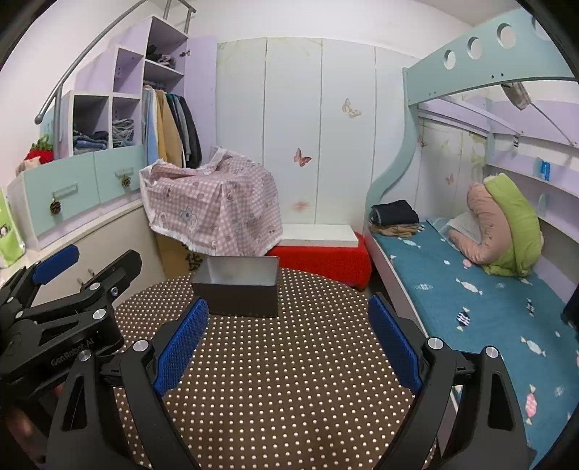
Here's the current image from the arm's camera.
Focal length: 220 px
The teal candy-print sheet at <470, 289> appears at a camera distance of 31.2 inches.
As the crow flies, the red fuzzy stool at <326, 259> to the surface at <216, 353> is 46.8 inches.
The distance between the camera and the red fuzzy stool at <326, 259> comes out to 55.8 inches.
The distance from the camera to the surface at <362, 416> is 7.4 inches.
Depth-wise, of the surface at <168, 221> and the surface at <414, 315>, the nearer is the surface at <414, 315>.
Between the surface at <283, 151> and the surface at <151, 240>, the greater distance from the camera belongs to the surface at <283, 151>.
